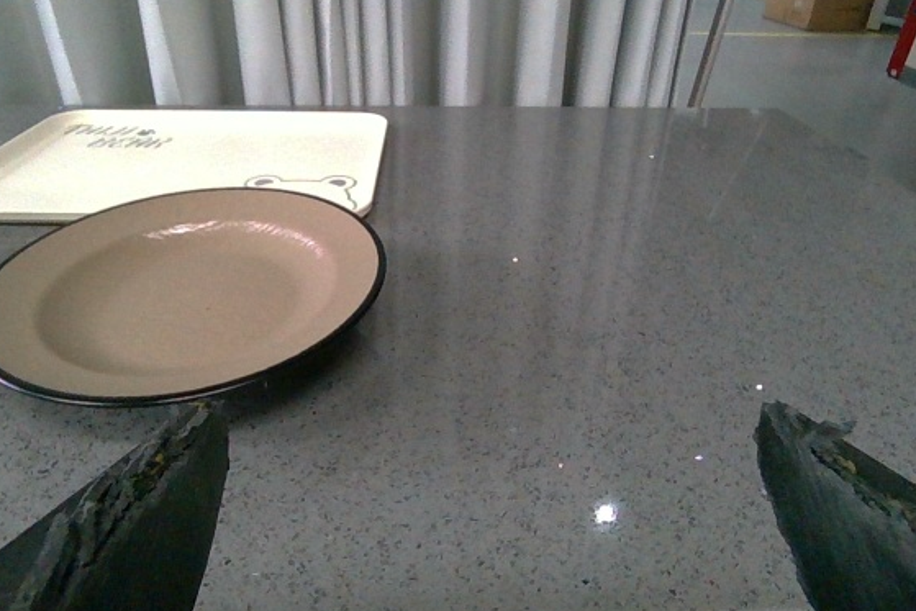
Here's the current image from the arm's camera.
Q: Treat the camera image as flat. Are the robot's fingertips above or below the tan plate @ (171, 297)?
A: below
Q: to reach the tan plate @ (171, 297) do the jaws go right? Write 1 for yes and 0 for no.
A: 0
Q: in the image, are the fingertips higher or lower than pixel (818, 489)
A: higher
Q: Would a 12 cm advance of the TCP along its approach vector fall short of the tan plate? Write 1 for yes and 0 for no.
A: 1
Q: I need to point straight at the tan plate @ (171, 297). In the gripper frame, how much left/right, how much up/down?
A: left by 16.4 cm, down by 14.2 cm
